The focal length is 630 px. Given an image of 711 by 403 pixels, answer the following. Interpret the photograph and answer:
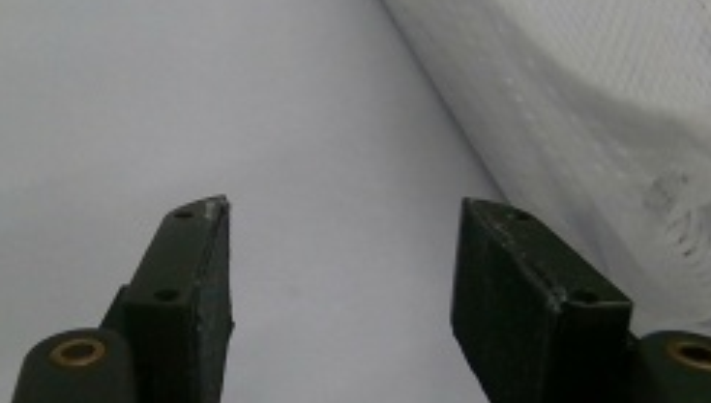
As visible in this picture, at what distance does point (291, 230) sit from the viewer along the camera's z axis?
180 millimetres

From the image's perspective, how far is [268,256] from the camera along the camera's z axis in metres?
0.173

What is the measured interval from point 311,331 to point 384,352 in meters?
0.022

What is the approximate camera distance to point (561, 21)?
0.297m

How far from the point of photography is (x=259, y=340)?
0.160m

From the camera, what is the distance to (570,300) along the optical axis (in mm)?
75

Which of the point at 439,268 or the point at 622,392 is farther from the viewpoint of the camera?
the point at 439,268

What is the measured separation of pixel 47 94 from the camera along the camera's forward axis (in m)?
0.164

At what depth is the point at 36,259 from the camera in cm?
14.2

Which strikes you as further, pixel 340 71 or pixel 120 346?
pixel 340 71

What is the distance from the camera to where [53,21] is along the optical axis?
0.574 feet

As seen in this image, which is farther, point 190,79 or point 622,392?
point 190,79

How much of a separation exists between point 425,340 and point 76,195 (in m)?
0.105

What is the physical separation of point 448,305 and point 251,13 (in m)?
0.116

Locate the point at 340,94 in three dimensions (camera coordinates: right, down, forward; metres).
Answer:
(-0.006, -0.036, 0.215)

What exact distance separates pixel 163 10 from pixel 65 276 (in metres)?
0.095

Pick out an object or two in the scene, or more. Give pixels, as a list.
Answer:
- mesh bag (599,53)

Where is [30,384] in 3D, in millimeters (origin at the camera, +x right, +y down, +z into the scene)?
(-35, 19, 62)
